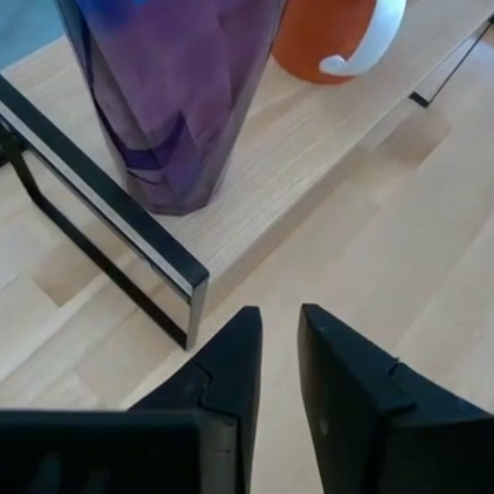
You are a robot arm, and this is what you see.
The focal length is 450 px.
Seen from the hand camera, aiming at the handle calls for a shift up.
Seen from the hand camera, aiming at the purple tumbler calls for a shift up.
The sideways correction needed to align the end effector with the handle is three inches right.
